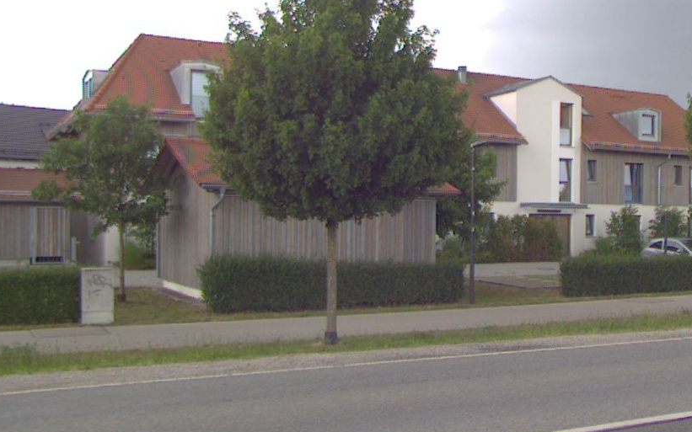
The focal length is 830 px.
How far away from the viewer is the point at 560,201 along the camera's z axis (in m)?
43.8

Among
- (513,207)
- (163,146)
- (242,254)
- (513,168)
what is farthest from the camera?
(513,168)

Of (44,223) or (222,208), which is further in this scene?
(44,223)

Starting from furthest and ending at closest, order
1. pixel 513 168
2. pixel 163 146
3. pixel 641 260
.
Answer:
pixel 513 168 > pixel 641 260 > pixel 163 146

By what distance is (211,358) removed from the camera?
10.2 m

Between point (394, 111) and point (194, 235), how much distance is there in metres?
10.4

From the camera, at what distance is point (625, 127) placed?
46.5 meters

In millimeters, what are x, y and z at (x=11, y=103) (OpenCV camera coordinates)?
(-25013, -8171, 64782)

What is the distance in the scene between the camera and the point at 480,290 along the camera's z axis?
82.3ft

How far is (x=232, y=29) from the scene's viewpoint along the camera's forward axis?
1373 centimetres

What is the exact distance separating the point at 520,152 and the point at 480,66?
7.28 m

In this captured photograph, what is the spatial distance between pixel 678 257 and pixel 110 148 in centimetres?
1737

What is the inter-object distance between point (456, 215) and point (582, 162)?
22.0 meters

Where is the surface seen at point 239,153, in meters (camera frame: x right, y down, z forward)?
(-1.63, -0.93, 13.17)

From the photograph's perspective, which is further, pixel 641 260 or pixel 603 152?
pixel 603 152

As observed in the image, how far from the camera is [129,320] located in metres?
17.0

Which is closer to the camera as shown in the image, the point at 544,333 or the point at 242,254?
the point at 544,333

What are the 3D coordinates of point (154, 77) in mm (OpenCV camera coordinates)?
(-8053, -5650, 36047)

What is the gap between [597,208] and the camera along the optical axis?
45021 mm

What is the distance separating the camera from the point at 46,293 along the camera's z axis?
702 inches

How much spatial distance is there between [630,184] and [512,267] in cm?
1842

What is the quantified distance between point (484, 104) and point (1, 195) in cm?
2367

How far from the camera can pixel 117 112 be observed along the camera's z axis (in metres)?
22.5
